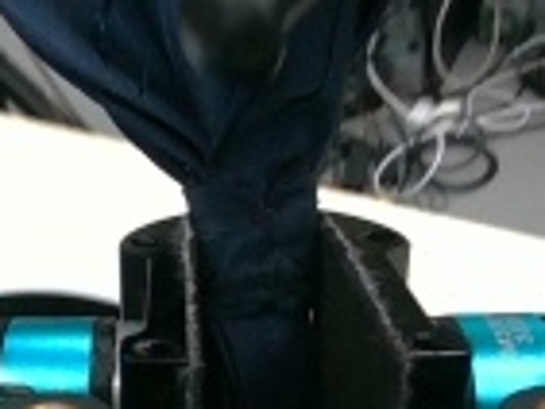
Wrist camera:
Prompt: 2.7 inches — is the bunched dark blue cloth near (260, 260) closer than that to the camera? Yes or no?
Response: No.

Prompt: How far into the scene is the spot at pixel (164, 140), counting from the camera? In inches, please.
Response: 3.7

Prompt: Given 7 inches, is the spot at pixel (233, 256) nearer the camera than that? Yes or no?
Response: Yes.

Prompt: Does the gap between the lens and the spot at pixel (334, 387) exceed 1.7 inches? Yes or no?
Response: Yes.

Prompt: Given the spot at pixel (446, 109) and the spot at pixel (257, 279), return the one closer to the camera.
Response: spot at pixel (257, 279)

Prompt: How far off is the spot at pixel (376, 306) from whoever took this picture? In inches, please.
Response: 3.4

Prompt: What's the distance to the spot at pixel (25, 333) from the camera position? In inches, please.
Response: 3.2

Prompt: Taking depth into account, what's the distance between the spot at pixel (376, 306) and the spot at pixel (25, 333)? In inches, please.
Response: 1.4

